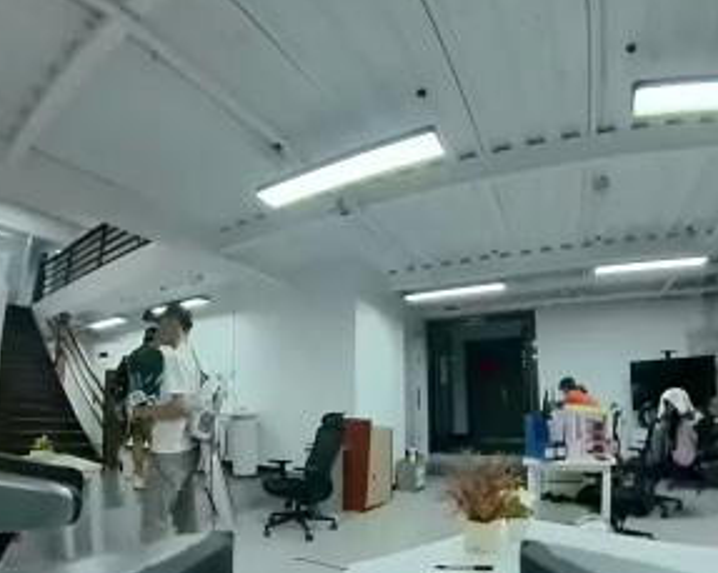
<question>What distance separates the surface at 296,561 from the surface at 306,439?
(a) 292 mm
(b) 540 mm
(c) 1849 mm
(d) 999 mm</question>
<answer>c</answer>
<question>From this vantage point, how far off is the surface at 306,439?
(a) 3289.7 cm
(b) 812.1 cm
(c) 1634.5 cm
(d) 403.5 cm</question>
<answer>d</answer>
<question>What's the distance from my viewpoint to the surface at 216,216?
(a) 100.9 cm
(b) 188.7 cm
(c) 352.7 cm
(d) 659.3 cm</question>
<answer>c</answer>
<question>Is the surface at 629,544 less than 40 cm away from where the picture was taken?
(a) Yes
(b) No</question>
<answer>b</answer>
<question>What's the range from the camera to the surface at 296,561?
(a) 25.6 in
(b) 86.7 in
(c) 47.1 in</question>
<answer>b</answer>
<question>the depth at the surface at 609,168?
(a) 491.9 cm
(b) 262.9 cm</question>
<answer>b</answer>
